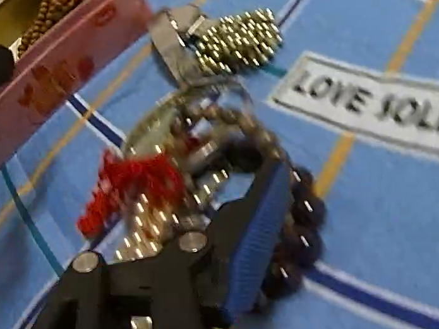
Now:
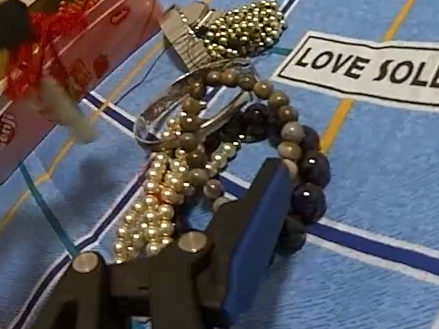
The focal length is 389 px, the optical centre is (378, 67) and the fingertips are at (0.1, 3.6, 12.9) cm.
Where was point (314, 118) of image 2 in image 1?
[312, 153]
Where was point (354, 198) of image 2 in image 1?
[354, 246]
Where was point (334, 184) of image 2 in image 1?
[332, 229]
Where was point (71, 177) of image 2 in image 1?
[56, 189]
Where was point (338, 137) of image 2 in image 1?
[337, 179]
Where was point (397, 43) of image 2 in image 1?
[402, 77]
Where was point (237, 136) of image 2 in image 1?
[228, 166]
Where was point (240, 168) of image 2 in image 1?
[232, 191]
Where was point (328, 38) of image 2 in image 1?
[327, 63]
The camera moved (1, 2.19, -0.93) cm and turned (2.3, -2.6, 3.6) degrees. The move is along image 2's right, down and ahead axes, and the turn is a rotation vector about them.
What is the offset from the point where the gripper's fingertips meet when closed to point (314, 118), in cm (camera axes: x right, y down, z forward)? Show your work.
Same point in image 1: (312, 153)
Lens distortion: small
Without the rotation = (312, 153) rotated by (-2.3, 2.6, -3.6) degrees = (335, 172)
Shift in y = 172 − 118 = 54 px
Pixels from centre = 172 − 67 = 105 px
Depth = (focal length × move down − pixels from centre × move ahead) / shift = (389 × 2.19 − 105 × (-0.93)) / 54 = (851.91 − (-97.65)) / 54 = 949.56 / 54 = 17.6 cm
Right of the camera = (x − centre x) × depth / focal length = (314 − 378) × 17.6 / 389 = -2.9 cm
Down from the camera = (y − centre y) × depth / focal length = (118 − 67) × 17.6 / 389 = 2.3 cm
Offset = (right, down, depth) − fingertips = (-2.9, 2.3, 17.6) − (0.1, 3.6, 12.9) = (-3.0, -1.3, 4.7) cm
Between the fingers? no
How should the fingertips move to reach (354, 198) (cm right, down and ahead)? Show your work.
Same point in image 1: (354, 246)
Lens distortion: too large to triangulate
Depth ≈ 13.6 cm
Right of the camera ≈ -0.9 cm
Down from the camera ≈ 4.8 cm
Offset = (right, down, depth) − fingertips = (-0.9, 4.8, 13.6) − (0.1, 3.6, 12.9) = (-1.0, 1.2, 0.7) cm
Between the fingers? maybe
